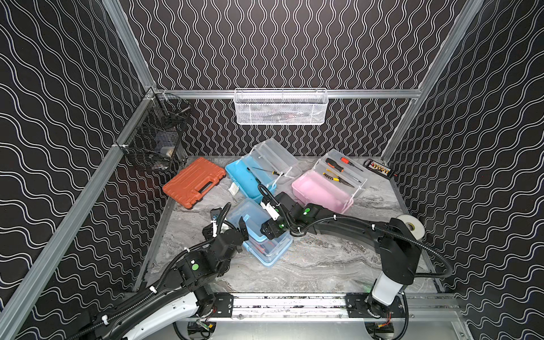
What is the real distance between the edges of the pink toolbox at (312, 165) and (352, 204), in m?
0.261
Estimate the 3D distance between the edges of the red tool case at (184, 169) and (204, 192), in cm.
16.3
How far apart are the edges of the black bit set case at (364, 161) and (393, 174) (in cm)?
16.5
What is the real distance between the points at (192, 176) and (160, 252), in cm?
37.5
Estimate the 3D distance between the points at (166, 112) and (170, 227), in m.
0.541
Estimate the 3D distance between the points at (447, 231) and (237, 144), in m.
1.034
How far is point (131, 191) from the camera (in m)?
0.810
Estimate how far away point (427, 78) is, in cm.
89.1
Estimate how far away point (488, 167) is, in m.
0.639
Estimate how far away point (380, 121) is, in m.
1.083
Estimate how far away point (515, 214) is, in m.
0.567
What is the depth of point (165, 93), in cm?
92.5
